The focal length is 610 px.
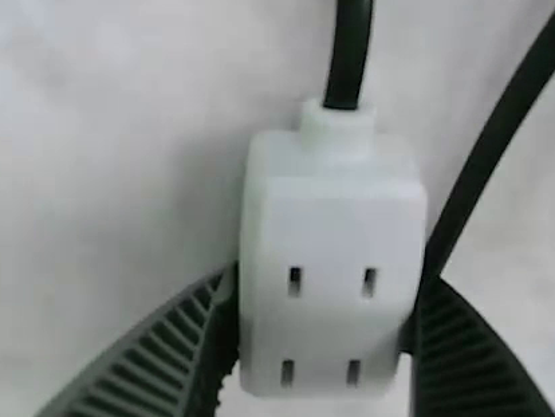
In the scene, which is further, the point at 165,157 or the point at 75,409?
the point at 165,157

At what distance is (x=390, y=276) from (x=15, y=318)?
0.081 meters

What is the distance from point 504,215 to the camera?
12.2cm

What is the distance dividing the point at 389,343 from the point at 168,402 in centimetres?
4.0

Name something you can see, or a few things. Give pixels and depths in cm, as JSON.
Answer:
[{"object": "socket block", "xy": [331, 231], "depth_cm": 9.8}]

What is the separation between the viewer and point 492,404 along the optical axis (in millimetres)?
91

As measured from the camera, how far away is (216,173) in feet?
0.381

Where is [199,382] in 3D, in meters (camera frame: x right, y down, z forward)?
(-0.012, 0.027, 0.096)

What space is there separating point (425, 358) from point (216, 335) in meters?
0.035

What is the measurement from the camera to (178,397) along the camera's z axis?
0.093 m

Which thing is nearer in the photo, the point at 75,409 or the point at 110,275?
the point at 75,409

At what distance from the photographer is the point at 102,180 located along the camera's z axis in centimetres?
11.3

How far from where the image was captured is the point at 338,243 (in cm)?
9.9

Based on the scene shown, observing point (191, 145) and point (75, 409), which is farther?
point (191, 145)

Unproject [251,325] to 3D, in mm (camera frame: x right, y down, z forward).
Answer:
(-5, 20, 108)

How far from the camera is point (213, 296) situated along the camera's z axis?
111mm

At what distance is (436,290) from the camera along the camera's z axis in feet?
0.369
